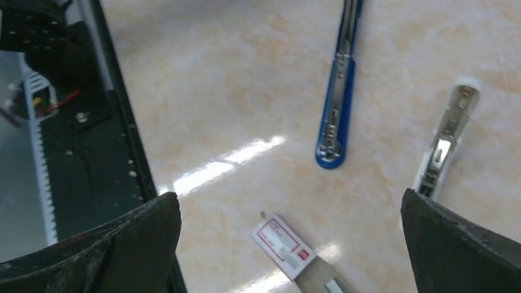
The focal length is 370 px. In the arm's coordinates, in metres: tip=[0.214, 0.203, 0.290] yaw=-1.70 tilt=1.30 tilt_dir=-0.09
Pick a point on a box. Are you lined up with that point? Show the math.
Box: at (327, 292)
Where the gripper would land if lowered vertically: (326, 273)
Gap right in the image: about 0.000 m
Gap up in the image: about -0.019 m
Image right, in the arm's axes = (cos(yaw), sin(yaw)) = (cos(-1.70), sin(-1.70)) = (-0.129, -0.992)
Image up, in the arm's axes = (-sin(yaw), cos(yaw)) = (0.992, -0.129)
Move = gap right * image right + gap up * image up = 0.000 * (-0.129, -0.992) + (-0.019) * (0.992, -0.129) = (-0.019, 0.002) m
Goal = tip + move = (0.214, 0.203) + (-0.019, 0.002) = (0.195, 0.205) m
Distance to move = sqrt((-0.019)^2 + 0.002^2) = 0.019 m
Lined up (within 0.02 m)? 0.019 < 0.02, so yes
